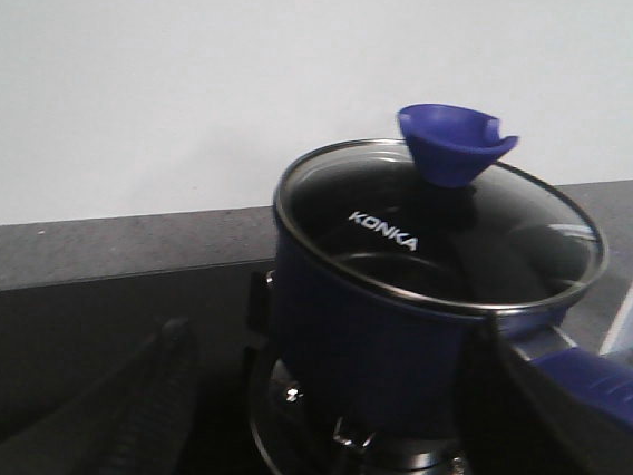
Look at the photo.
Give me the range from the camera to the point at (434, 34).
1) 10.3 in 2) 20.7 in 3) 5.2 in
2) 20.7 in

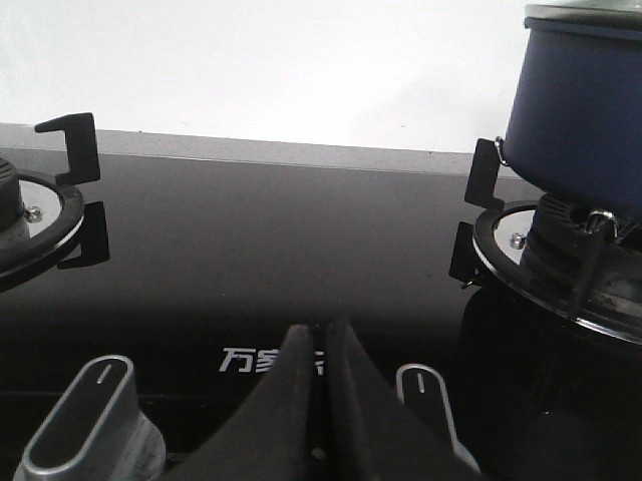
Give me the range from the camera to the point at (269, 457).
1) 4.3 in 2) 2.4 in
2) 2.4 in

